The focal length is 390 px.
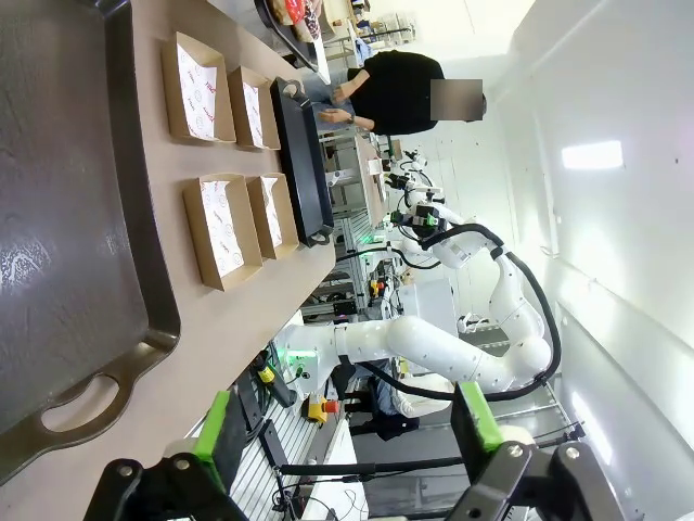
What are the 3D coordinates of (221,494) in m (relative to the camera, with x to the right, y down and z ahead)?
(-0.032, 0.058, 0.085)

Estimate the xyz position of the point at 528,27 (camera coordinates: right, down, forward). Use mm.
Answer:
(1895, -2473, 3244)

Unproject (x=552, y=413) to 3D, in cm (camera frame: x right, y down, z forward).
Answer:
(233.4, 165.9, 381.2)

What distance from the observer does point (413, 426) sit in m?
3.155

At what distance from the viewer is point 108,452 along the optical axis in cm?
26.6

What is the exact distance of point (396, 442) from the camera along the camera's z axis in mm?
3676

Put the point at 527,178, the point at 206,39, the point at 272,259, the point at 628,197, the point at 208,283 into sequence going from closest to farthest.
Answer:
the point at 208,283 < the point at 206,39 < the point at 272,259 < the point at 628,197 < the point at 527,178

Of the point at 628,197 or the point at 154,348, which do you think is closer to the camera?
the point at 154,348

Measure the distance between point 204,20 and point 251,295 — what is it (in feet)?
1.502

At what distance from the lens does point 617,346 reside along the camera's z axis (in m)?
2.638

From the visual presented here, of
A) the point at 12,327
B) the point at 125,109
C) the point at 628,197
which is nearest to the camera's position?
the point at 12,327

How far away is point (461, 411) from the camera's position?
120 millimetres

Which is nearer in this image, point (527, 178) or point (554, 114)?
point (554, 114)

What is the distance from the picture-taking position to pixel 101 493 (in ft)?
0.236

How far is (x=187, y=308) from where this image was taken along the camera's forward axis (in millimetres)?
427

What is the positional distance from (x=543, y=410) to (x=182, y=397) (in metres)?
4.517

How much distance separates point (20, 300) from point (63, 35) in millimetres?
240

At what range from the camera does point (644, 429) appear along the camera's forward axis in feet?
7.091

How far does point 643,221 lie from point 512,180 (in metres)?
2.493

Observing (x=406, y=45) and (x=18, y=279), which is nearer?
(x=18, y=279)

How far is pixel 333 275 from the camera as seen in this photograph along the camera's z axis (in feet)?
8.649

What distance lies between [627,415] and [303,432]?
2.851 metres

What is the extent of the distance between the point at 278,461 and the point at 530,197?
14.339ft
